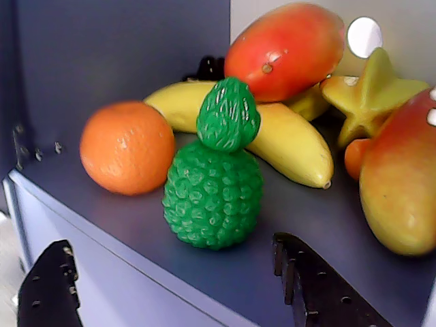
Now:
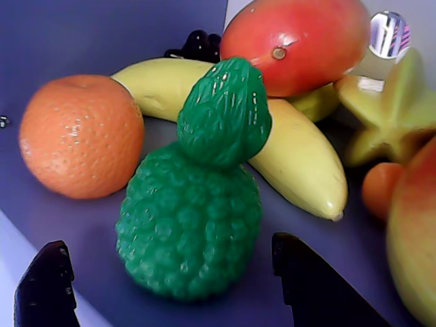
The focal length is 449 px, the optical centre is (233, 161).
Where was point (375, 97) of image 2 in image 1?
[350, 90]
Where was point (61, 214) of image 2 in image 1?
[120, 206]
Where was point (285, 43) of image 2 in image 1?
[270, 60]
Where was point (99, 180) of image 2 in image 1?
[145, 178]
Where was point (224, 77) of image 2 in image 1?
[223, 91]
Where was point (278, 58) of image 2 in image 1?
[267, 72]
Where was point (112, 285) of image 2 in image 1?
[164, 247]
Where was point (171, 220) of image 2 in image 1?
[199, 189]
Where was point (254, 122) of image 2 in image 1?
[246, 118]
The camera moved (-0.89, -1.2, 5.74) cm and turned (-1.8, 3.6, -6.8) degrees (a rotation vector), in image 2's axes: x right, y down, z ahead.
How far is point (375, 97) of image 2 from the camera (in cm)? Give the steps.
In image 1: (350, 90)
Lens distortion: small
With the camera's turn undone = (350, 90) rotated by (1.8, -3.6, 6.8) degrees = (329, 89)
Parallax in x = 329 − 375 = -46 px
Pixels from centre = 329 − 233 = 96 px
Depth = (focal length × move right − pixels from centre × move ahead) / parallax = (449 × (-0.89) − 96 × 5.74) / (-46) = (-399.61 − 551.04) / (-46) = -950.65 / (-46) = 20.7 cm
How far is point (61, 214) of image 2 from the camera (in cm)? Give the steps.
In image 1: (120, 206)
Lens distortion: too large to triangulate
Estimated depth ≈ 17.1 cm
